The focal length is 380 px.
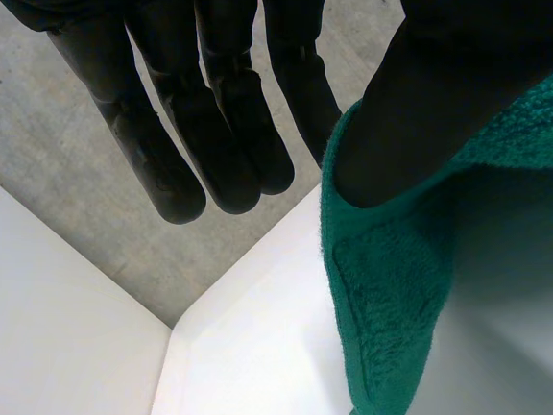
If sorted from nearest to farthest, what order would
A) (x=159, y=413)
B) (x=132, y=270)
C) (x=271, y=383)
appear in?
1. (x=271, y=383)
2. (x=159, y=413)
3. (x=132, y=270)

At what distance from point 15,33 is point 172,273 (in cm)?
44.5

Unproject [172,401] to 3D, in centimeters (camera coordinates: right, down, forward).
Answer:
(-12.4, 23.2, 44.3)

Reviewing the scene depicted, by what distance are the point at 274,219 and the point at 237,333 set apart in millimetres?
276

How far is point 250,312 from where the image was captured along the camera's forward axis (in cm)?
46.1

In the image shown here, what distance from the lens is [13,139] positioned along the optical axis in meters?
0.601

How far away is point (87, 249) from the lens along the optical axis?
0.650 m

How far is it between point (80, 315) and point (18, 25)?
44.2 cm

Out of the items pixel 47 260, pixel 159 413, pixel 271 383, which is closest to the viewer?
pixel 271 383

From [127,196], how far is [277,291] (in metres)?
0.342

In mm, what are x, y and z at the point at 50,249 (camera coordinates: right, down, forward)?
(-351, 65, 582)

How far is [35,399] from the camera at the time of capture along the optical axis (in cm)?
36.7

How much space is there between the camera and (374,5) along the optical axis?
634 mm

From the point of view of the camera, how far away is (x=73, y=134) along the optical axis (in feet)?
2.006

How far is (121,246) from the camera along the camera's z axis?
65.7 cm

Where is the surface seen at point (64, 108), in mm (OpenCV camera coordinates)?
(-337, -158, 602)

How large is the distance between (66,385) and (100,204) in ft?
1.029

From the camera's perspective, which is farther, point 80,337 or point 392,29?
point 392,29

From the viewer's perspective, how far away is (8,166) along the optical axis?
1.995 feet

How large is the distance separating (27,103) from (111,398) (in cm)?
46.2

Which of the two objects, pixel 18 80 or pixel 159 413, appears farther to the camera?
pixel 18 80

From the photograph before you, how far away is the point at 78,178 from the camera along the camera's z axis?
62.5 cm

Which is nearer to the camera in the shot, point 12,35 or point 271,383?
point 271,383
